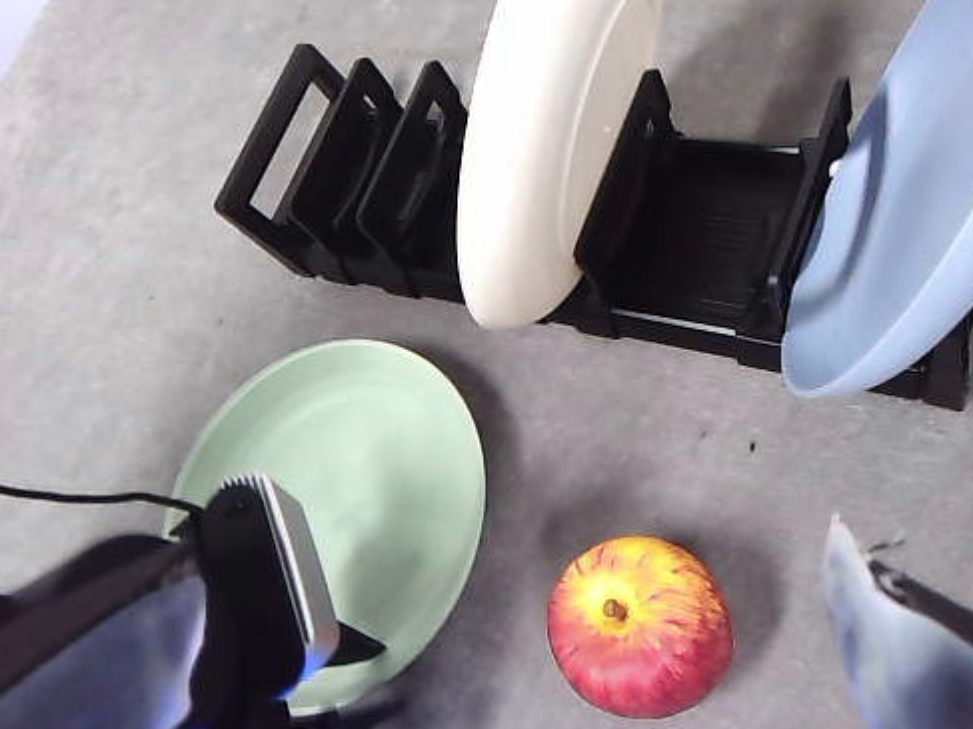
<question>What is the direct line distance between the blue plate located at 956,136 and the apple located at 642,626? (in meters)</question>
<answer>About 0.233 m.</answer>
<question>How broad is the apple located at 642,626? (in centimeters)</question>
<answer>About 7.3 cm.</answer>
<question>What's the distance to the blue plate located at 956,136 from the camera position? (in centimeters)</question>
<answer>About 36.5 cm.</answer>
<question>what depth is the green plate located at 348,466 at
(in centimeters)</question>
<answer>About 51.1 cm.</answer>
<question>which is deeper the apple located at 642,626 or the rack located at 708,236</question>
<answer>The rack.</answer>
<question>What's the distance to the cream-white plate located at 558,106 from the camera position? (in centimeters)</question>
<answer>About 32.5 cm.</answer>
